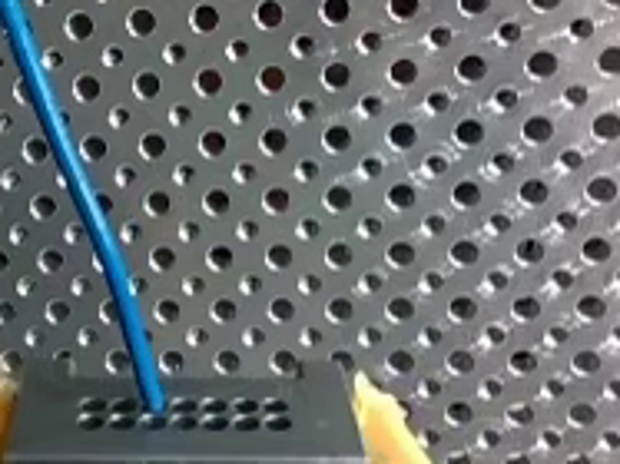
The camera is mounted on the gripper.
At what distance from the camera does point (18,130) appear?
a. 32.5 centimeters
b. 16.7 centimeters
a. 32.5 centimeters
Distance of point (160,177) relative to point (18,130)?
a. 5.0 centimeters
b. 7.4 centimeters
a. 5.0 centimeters
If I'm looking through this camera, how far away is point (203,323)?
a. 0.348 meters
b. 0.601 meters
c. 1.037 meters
a. 0.348 meters
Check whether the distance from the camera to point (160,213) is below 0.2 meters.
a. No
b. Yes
a. No
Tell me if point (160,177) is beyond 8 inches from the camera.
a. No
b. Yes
b. Yes
